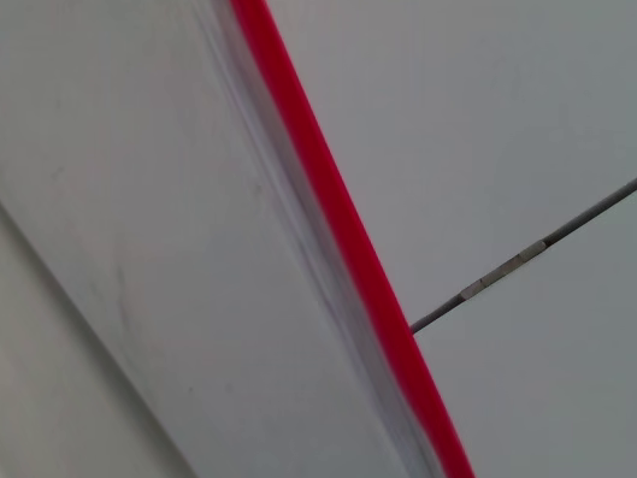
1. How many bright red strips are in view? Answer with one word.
One
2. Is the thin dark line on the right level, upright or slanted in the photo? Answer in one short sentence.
It is slanted, rising towards the right.
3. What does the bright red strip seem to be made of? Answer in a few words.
Probably smooth plastic
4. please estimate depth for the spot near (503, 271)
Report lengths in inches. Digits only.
12.2
